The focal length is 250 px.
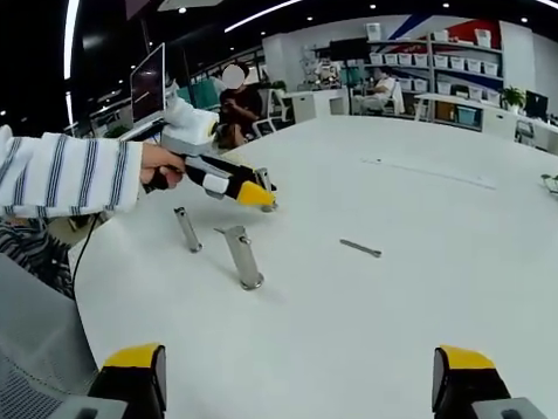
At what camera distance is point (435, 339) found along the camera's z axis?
0.146 meters

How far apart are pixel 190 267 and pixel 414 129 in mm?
811

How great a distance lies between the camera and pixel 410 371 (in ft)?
0.429

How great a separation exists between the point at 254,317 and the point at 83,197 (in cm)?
25.4

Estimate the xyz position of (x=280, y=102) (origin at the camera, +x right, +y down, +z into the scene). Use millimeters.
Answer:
(9, -1621, 3501)

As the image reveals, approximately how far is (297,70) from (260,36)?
51.54 inches

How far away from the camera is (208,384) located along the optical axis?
5.95 inches

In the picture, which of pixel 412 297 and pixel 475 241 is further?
pixel 475 241

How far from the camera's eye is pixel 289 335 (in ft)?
0.603

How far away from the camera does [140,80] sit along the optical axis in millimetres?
715

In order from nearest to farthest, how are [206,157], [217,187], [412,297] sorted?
1. [412,297]
2. [217,187]
3. [206,157]

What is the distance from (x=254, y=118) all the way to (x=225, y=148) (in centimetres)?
41.3

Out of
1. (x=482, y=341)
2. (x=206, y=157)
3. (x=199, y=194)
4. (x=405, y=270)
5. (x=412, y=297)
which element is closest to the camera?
(x=482, y=341)

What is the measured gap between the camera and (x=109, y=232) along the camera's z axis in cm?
44.4

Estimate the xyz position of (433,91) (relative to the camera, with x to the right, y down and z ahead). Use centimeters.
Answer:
(295.4, -242.2, 378.1)

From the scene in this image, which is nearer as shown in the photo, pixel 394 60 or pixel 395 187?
pixel 395 187

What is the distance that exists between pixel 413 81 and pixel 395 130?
4.629 metres

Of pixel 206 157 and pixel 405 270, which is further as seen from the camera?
pixel 206 157

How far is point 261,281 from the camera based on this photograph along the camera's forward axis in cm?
24.5

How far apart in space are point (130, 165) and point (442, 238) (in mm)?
400

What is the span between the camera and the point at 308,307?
207 mm

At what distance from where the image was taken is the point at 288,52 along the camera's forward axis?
5086 millimetres

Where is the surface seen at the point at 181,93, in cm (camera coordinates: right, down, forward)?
(-77.3, -95.5, 173.3)
